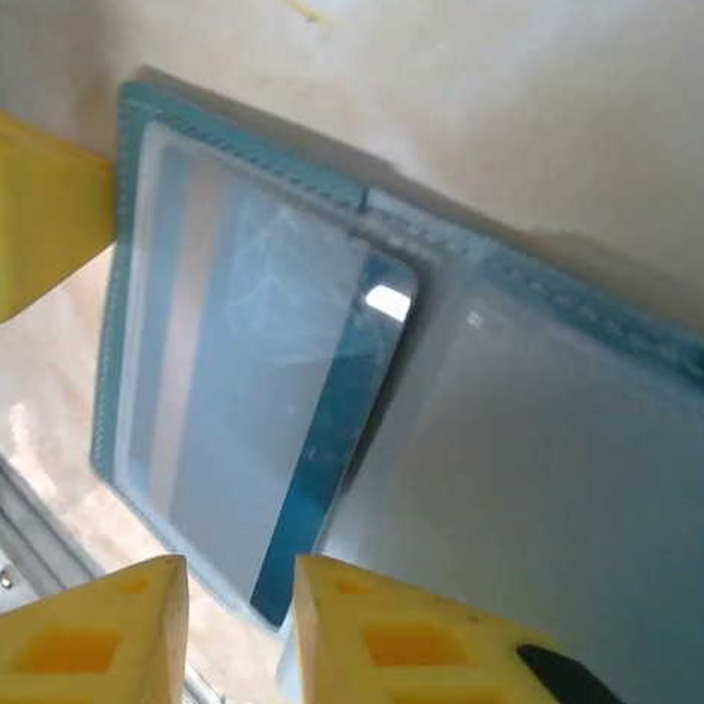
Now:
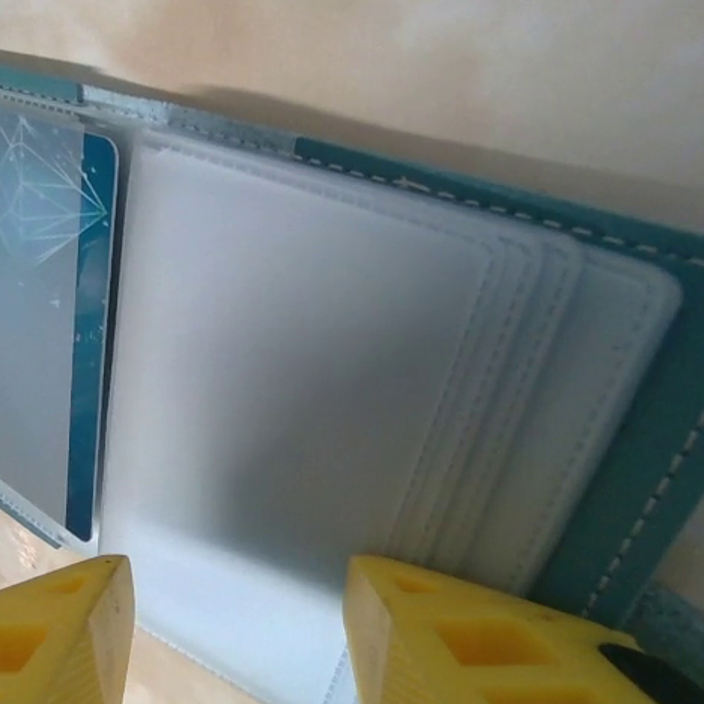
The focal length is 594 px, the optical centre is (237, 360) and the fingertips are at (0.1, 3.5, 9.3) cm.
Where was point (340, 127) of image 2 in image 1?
out of view
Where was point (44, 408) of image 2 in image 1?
[247, 496]
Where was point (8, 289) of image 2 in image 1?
[228, 371]
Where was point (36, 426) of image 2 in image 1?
[234, 507]
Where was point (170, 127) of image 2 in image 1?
[485, 268]
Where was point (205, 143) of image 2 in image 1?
[538, 307]
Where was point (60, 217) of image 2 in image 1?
[314, 330]
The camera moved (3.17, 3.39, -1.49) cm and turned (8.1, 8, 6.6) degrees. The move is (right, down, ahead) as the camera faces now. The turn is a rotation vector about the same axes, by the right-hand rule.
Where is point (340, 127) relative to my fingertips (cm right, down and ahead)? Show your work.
Same point in image 1: out of view, so can't triangulate
Estimated depth: about 8.0 cm
Right of the camera = (x - centre x) * depth / focal length = (340 - 237) * 8.0 / 594 = 1.4 cm
Down from the camera = (y - centre y) * depth / focal length = (127 - 360) * 8.0 / 594 = -3.1 cm
From the fingertips = (right, down, depth) - fingertips = (1.4, -3.1, 8.0) - (0.1, 3.5, 9.3) = (1.3, -6.6, -1.3) cm
Between the fingers? no
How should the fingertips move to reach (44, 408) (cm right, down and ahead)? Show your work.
Same point in image 1: (247, 496)
Lens distortion: small
Corrected for the turn = (247, 496) rotated by (-8.1, -8, -6.6) degrees = (184, 592)
Disparity in y = 592 - 408 = 184 px
Pixels from centre = 592 - 360 = 232 px
Depth = (focal length * move down - pixels from centre * move ahead) / disparity = (594 * 3.39 - 232 * (-1.49)) / 184 = (2013.66 - (-345.68)) / 184 = 2359.34 / 184 = 12.8 cm
Right of the camera = (x - centre x) * depth / focal length = (44 - 237) * 12.8 / 594 = -4.2 cm
Down from the camera = (y - centre y) * depth / focal length = (408 - 360) * 12.8 / 594 = 1.0 cm
From the fingertips = (right, down, depth) - fingertips = (-4.2, 1.0, 12.8) - (0.1, 3.5, 9.3) = (-4.3, -2.5, 3.5) cm
Between the fingers? no
